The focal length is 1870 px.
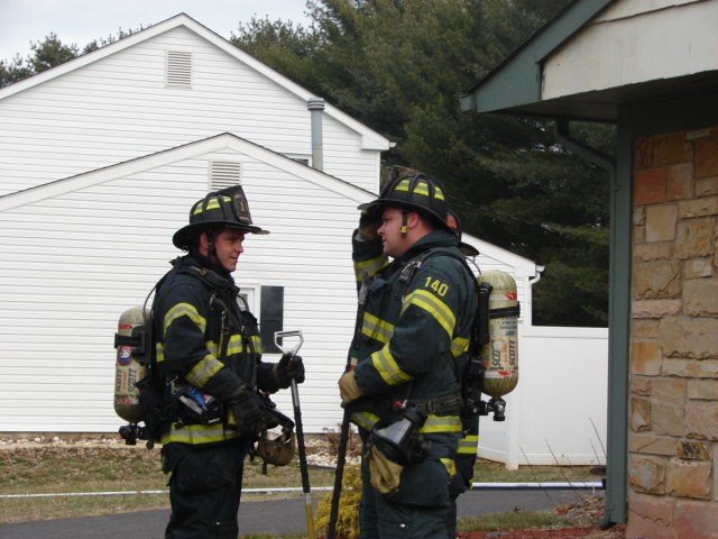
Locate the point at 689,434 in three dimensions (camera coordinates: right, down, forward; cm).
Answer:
(190, 95, 1079)

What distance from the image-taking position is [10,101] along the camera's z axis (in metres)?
32.7

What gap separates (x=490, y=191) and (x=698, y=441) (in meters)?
36.9

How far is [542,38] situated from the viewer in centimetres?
1114

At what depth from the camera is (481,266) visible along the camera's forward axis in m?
29.2

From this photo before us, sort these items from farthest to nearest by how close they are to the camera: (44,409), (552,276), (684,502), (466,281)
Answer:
(552,276), (44,409), (684,502), (466,281)

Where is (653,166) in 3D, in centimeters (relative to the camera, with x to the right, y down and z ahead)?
(180, -63, 1144)

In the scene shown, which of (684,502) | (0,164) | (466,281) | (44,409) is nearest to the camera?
(466,281)

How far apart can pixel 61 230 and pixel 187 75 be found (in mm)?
8050

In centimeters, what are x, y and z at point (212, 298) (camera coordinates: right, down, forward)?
(-73, 14, 935)

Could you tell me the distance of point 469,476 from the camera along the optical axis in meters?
9.14

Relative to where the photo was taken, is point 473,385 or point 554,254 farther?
point 554,254

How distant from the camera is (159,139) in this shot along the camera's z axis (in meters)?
33.6

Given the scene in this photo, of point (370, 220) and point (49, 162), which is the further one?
point (49, 162)

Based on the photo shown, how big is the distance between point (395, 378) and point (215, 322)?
1737 millimetres

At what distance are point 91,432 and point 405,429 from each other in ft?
65.6

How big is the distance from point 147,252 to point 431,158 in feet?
67.7

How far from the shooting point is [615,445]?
11.7 meters

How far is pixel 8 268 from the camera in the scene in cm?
2648

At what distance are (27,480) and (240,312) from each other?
503 inches

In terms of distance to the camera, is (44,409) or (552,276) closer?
(44,409)

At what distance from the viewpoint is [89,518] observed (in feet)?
49.4

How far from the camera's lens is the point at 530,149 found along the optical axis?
4530 centimetres
